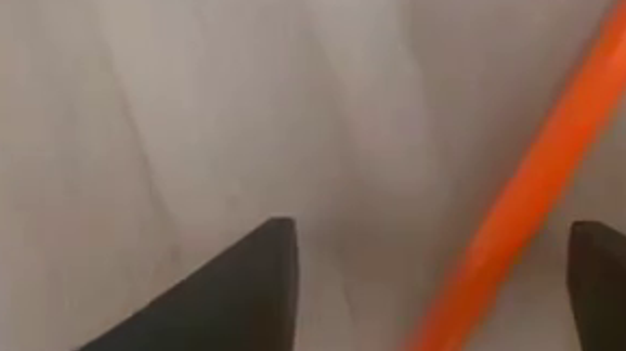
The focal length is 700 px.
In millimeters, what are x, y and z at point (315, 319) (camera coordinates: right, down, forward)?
(1, 23, 114)

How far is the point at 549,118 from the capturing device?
0.338 ft

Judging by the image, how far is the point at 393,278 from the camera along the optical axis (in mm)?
111

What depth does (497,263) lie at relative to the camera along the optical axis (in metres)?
0.108

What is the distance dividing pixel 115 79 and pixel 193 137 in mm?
15

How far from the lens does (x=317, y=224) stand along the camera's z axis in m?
0.111

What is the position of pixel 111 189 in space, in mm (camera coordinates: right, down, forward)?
(-32, 2, 115)

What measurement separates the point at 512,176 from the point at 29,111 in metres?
0.076

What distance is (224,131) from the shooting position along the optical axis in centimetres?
11.1

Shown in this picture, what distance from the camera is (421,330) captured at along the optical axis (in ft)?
0.366

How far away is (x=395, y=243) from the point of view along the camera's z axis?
110mm

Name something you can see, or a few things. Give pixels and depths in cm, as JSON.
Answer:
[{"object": "orange pencil", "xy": [575, 141], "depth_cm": 10.2}]

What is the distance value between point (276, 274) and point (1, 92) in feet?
0.181

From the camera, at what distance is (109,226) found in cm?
11.6

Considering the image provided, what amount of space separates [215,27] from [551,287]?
0.065m
